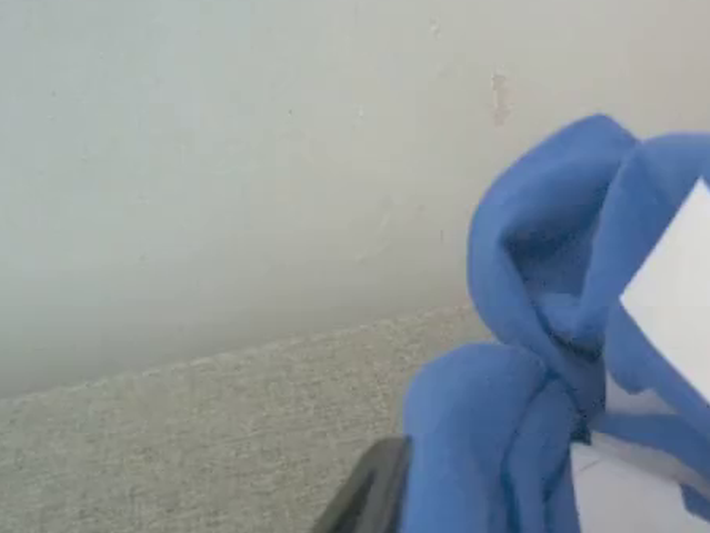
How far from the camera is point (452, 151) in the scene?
0.298 meters

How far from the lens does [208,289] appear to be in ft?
1.113

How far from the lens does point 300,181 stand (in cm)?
30.5

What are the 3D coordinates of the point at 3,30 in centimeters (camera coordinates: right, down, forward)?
(-9.4, -6.4, 26.2)

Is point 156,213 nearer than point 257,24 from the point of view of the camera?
No

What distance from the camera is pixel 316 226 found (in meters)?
0.319

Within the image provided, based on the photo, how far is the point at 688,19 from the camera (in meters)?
0.261

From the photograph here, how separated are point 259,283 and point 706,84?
0.626 ft

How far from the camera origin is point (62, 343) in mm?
354

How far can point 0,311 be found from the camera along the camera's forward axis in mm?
340

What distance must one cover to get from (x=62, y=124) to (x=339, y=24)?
9.2cm

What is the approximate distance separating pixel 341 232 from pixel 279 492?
0.148 metres

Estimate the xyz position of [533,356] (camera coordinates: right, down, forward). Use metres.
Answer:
(0.026, 0.014, 0.119)

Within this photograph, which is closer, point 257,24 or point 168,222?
point 257,24

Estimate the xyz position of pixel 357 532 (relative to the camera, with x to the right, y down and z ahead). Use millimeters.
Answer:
(0, 30, 89)

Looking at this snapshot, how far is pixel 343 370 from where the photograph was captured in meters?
0.221

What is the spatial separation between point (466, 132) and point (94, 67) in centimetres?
11.6

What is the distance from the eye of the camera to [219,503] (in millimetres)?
191

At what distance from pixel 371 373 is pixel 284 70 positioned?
0.108 meters

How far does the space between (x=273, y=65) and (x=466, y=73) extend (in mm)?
61
